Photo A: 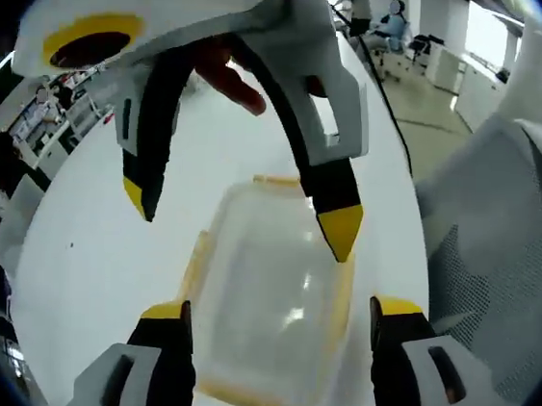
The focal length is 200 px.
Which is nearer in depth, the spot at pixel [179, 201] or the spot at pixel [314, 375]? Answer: spot at pixel [314, 375]
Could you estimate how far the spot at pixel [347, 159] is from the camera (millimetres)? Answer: 77
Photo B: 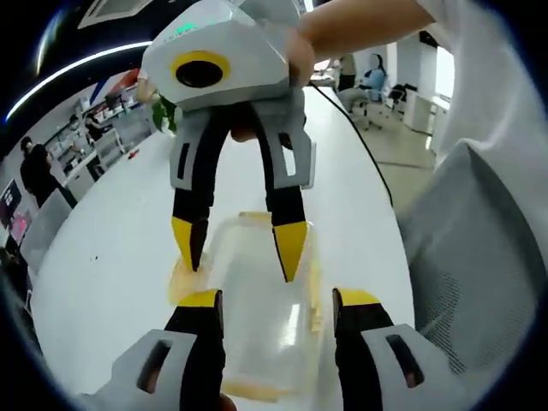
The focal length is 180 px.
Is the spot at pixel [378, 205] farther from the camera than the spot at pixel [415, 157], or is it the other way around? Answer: spot at pixel [415, 157]
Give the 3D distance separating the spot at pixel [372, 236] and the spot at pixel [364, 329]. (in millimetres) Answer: 214
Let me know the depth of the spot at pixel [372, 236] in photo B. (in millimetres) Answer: 243
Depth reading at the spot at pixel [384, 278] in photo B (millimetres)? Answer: 193
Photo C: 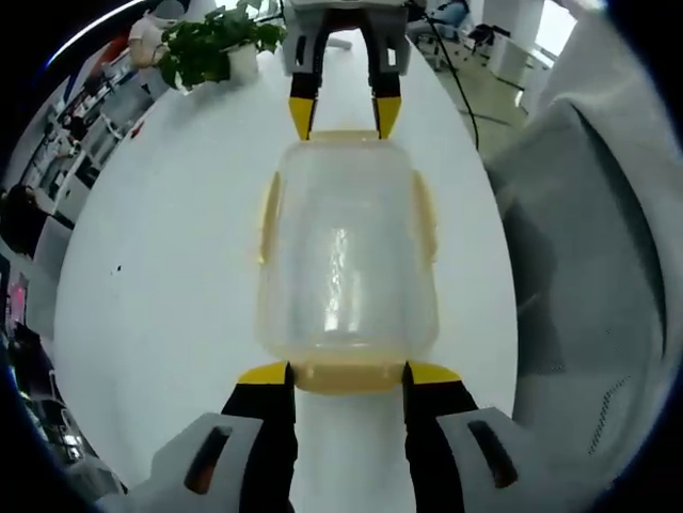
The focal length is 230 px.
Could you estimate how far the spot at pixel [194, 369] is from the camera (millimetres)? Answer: 188
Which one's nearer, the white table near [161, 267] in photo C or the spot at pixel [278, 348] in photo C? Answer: spot at pixel [278, 348] in photo C
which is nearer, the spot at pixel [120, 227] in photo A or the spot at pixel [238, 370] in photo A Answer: spot at pixel [238, 370] in photo A
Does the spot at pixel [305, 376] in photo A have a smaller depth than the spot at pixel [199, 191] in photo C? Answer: yes
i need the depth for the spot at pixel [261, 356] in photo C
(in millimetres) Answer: 195
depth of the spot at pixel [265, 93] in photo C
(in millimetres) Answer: 384
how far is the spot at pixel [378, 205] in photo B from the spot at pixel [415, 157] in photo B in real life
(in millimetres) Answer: 2359
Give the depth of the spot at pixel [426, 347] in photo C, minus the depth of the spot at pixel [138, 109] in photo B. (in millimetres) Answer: -1859
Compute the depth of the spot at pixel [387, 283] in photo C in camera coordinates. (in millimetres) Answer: 191
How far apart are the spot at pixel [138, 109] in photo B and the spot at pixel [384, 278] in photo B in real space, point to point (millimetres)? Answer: 3571
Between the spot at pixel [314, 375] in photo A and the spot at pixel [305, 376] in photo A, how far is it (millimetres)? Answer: 8
